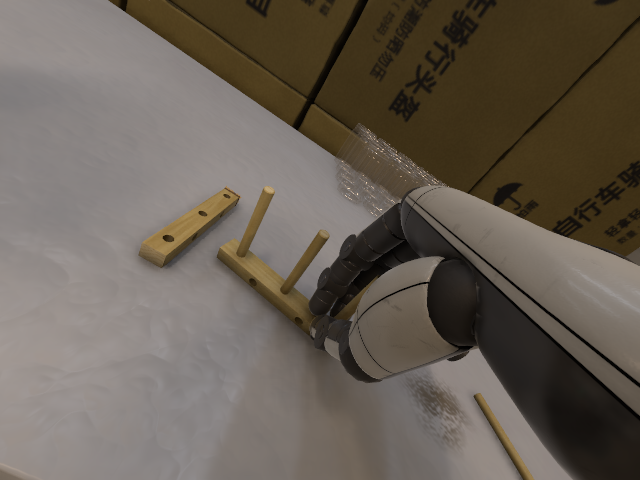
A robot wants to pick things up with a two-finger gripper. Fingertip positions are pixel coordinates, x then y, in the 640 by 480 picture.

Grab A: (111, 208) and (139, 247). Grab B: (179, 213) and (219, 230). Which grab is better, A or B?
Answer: B

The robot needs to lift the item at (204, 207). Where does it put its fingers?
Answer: [[180, 210], [218, 233]]

